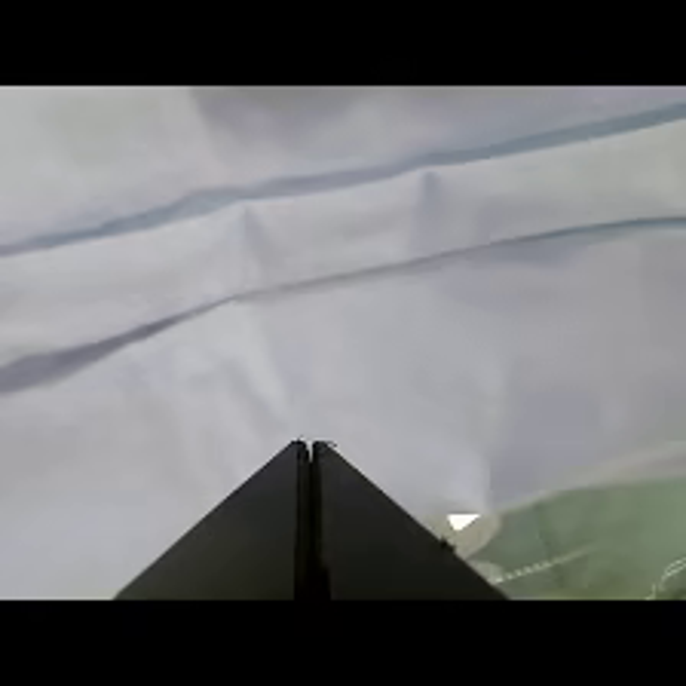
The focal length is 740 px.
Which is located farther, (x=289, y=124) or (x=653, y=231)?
(x=653, y=231)

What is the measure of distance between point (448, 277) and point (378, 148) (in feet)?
0.213

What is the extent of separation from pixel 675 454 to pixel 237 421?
0.271 metres

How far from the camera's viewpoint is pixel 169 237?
26.5cm

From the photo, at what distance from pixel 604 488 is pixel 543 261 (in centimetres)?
12.4

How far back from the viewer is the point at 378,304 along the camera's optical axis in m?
0.311

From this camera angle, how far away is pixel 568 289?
0.369 m

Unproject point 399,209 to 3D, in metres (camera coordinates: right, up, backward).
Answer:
(0.034, 0.063, -0.317)

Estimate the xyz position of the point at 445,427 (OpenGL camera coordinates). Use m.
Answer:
(0.056, -0.032, -0.329)

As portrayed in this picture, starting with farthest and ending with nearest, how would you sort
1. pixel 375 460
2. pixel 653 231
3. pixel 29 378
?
pixel 653 231 → pixel 375 460 → pixel 29 378

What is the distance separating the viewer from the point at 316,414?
0.295 meters

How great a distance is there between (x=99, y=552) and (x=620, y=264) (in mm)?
295

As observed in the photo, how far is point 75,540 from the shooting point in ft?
0.809

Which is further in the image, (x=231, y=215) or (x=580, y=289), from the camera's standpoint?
(x=580, y=289)

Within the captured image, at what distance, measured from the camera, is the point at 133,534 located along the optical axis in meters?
0.256

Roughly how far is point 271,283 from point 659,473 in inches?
10.15

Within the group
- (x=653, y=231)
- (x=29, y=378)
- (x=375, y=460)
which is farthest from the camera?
(x=653, y=231)

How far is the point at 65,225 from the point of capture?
0.805 ft

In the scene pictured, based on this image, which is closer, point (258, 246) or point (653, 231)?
point (258, 246)

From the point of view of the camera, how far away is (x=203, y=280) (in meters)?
0.272

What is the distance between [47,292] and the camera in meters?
0.243

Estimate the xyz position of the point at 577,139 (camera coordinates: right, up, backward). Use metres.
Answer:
(0.131, 0.110, -0.374)

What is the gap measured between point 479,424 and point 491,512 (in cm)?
4.2
